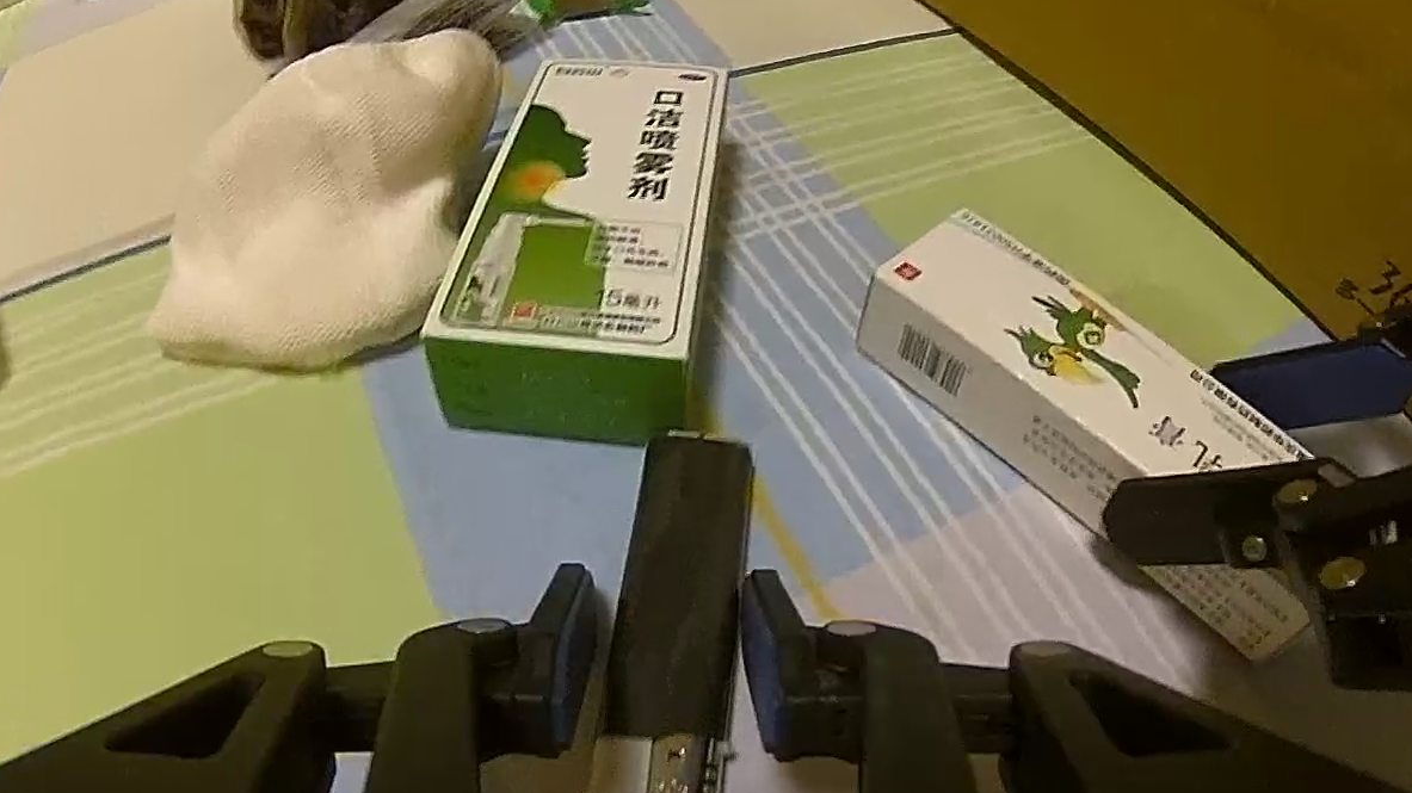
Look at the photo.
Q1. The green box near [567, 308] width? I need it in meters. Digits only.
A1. 0.055

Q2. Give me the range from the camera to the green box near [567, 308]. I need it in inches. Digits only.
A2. 7.2

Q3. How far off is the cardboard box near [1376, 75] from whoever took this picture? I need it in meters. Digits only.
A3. 0.174

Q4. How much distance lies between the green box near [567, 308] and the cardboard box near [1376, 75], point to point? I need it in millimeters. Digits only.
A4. 221

